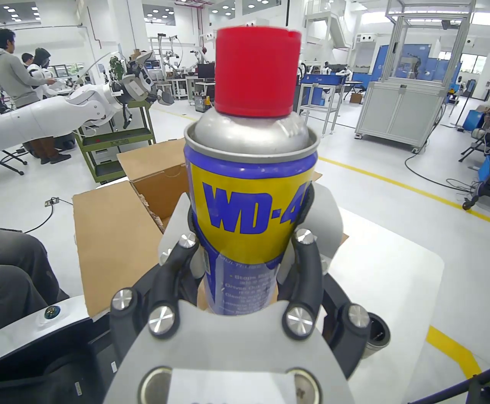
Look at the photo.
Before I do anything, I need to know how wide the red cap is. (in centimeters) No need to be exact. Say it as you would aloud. three centimetres
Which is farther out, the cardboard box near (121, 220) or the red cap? the cardboard box
